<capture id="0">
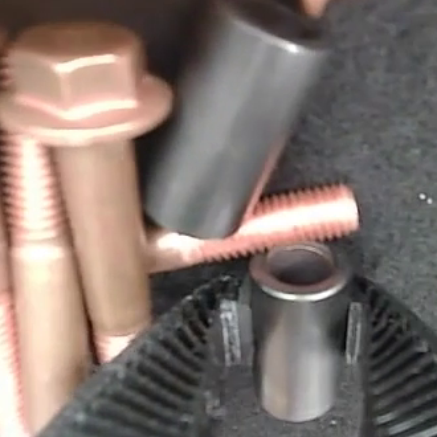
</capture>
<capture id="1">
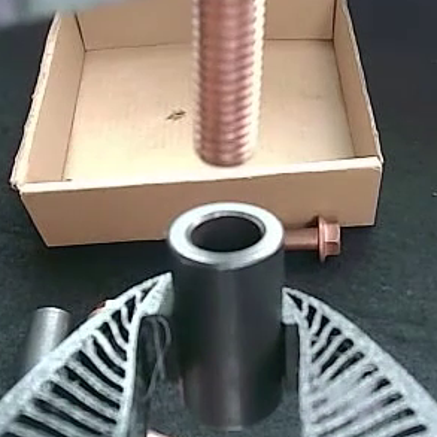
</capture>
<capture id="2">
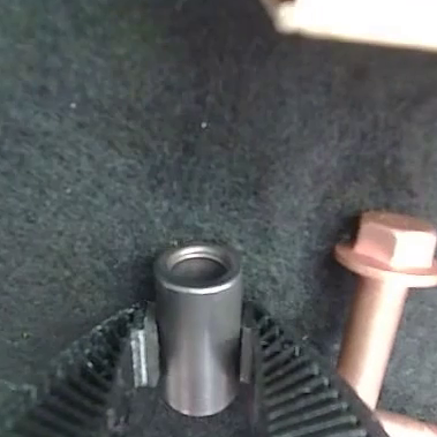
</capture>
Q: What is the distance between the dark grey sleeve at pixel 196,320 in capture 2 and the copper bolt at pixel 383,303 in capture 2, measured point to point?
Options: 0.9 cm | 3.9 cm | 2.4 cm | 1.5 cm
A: 3.9 cm
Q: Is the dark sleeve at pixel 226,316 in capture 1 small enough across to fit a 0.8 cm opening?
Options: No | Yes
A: No
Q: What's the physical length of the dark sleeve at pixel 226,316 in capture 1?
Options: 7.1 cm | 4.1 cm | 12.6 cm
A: 4.1 cm
